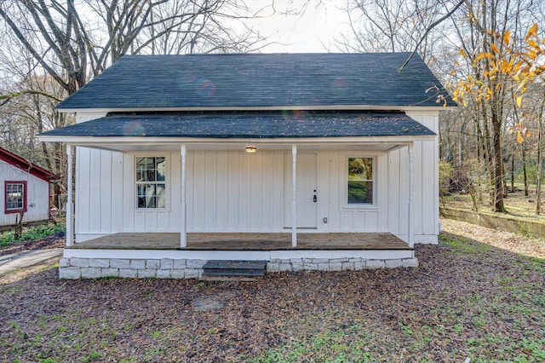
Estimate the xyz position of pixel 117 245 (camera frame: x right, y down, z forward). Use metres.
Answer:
(-3.20, 1.32, 5.98)

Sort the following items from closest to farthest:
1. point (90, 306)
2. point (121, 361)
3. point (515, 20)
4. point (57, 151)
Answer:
point (121, 361) < point (90, 306) < point (515, 20) < point (57, 151)

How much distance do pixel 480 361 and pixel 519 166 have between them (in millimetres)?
22873

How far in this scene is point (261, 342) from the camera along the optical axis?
11.7 ft

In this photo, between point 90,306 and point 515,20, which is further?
point 515,20

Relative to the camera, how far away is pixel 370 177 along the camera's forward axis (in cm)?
743

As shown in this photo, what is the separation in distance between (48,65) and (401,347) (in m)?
14.2

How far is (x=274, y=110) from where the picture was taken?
7430 mm

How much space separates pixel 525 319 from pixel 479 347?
115 centimetres

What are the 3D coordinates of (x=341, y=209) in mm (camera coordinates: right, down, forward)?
(1767, 705, 7402)

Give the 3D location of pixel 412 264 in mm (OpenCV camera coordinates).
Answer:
(2828, 1676, 5871)

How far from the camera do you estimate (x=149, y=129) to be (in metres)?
6.21

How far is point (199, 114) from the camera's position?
24.3 ft

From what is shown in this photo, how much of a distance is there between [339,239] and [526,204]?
12070 millimetres

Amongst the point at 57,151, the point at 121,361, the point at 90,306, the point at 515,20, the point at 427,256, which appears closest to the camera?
the point at 121,361

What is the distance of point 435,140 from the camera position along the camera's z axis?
719cm

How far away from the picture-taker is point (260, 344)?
3512 millimetres

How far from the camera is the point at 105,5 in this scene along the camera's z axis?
11.9 m

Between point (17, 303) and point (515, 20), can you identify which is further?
point (515, 20)

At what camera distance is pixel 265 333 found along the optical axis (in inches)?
148

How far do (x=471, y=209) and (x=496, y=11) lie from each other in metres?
7.24

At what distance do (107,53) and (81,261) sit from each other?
33.2ft
